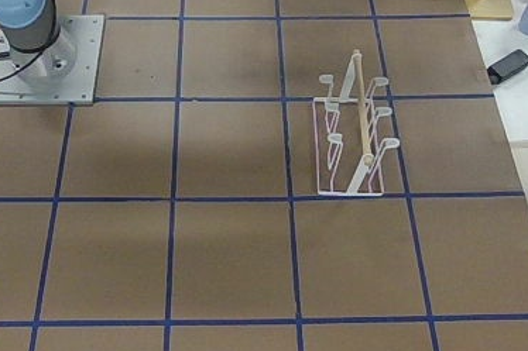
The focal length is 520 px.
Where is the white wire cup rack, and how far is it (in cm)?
(350, 147), 111.5 cm
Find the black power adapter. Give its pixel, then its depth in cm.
(518, 59), 130.4 cm
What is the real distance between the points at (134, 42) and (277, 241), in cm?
58.9
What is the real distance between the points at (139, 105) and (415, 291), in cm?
68.7
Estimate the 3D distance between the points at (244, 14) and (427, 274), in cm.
72.7
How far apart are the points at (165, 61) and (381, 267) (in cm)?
65.6
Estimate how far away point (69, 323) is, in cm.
94.8
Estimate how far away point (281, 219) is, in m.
1.040
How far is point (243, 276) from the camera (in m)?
0.986
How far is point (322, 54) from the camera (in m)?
1.240
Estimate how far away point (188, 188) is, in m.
1.076
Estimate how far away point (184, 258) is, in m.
1.003
